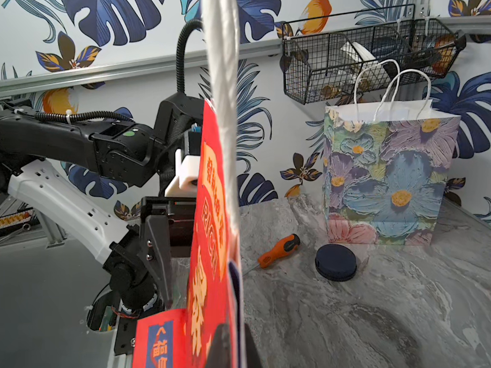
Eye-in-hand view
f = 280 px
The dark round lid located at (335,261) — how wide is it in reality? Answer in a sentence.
For the dark round lid located at (335,261), the width is 8.1 centimetres.

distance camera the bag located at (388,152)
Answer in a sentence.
Along the camera's viewing axis, the bag located at (388,152) is 53.8 centimetres out.

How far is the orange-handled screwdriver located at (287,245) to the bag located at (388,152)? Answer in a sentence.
The bag located at (388,152) lies at a distance from the orange-handled screwdriver located at (287,245) of about 27.3 centimetres.

